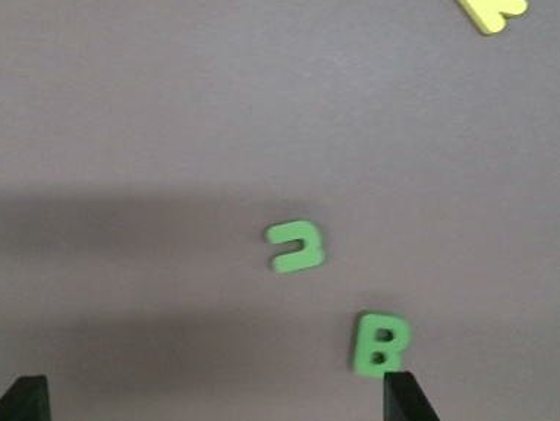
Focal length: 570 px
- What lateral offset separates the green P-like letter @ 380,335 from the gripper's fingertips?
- Right by 7.4 centimetres
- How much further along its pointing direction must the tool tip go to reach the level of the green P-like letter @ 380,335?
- 11.3 centimetres
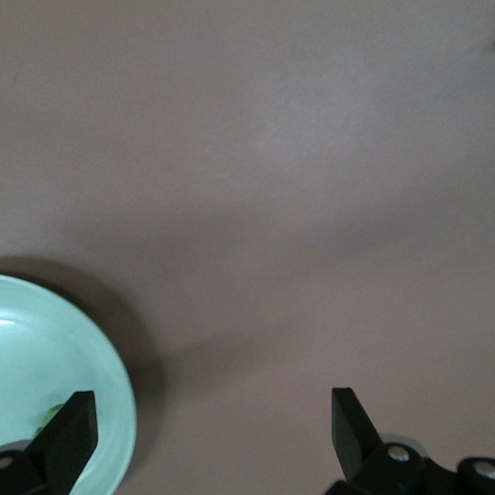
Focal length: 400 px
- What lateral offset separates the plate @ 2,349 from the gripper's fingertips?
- Left by 15.5 centimetres
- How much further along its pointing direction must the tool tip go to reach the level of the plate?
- 11.2 centimetres
